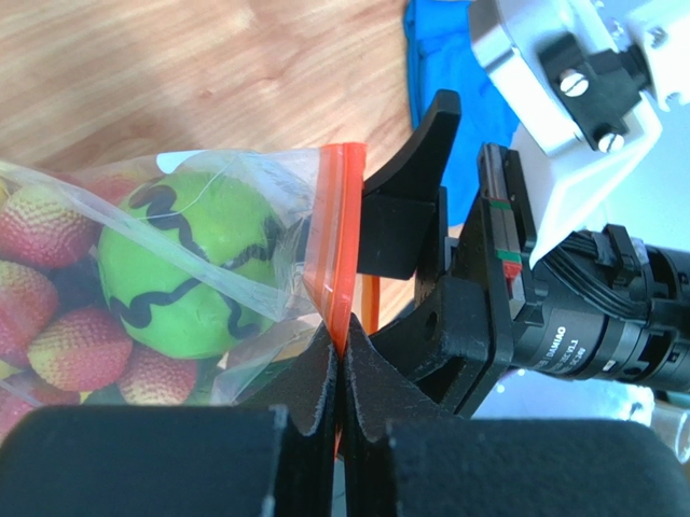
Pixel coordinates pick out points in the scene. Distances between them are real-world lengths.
Euclidean the spot at column 129, row 306–the spot at column 520, row 192: 17.3 centimeters
larger camera distance the spot at column 400, row 136 or the spot at column 670, row 88: the spot at column 400, row 136
the spot at column 469, row 95 camera depth: 47.3 centimeters
the spot at column 445, row 268 z distance from camera: 19.9 centimeters
distance between the spot at column 469, row 95 and the spot at column 400, row 136: 9.3 centimeters
depth to the spot at column 520, row 192: 15.1 centimeters
est. distance the spot at column 327, row 298 to the spot at column 670, row 88: 10.1 centimeters
